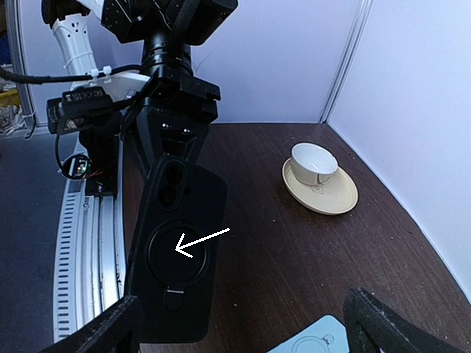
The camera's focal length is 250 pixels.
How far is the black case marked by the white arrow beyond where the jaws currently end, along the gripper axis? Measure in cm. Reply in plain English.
For the fingertips to be even with the black case marked by the white arrow, the arm must advance 8.2 cm.

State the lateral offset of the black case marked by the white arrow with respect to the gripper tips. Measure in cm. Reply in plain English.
The left/right displacement of the black case marked by the white arrow relative to the tool tip is 5.0 cm to the left.

